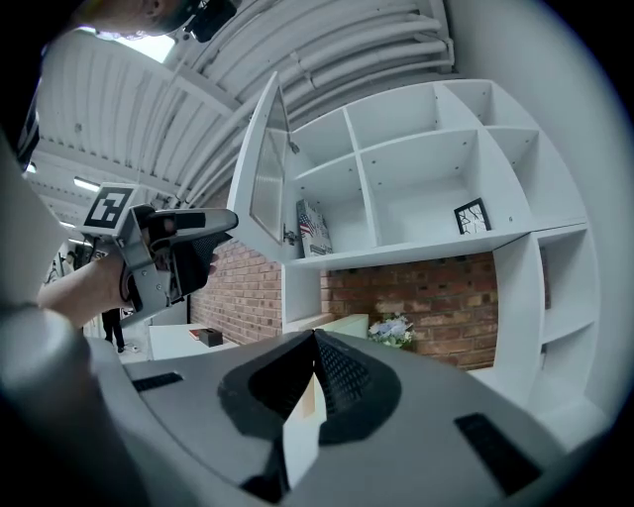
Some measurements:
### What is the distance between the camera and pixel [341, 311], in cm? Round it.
~65 cm

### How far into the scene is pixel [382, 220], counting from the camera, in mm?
~571 mm

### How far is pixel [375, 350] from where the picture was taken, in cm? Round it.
~8 cm

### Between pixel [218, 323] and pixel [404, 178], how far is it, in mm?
~1705 mm

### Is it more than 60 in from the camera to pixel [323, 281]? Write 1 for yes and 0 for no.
0

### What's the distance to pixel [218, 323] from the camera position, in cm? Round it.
~117 cm

